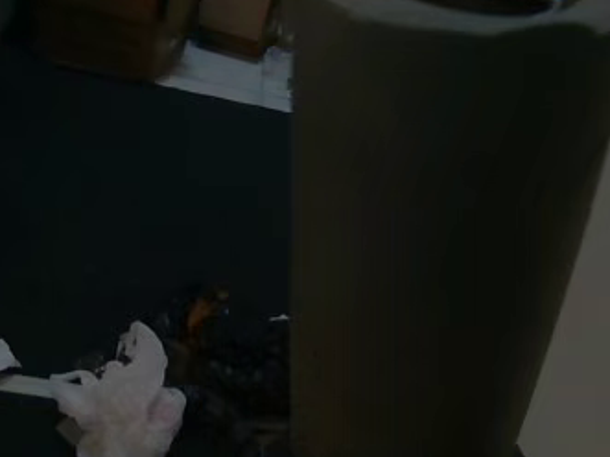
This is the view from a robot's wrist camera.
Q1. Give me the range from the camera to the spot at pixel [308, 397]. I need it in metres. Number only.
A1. 0.071

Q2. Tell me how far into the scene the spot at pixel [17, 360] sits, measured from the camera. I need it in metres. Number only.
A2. 0.890

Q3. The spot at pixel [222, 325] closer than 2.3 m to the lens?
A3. Yes

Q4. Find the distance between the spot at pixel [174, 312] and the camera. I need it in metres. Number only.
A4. 0.940

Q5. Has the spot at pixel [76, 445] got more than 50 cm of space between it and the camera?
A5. Yes

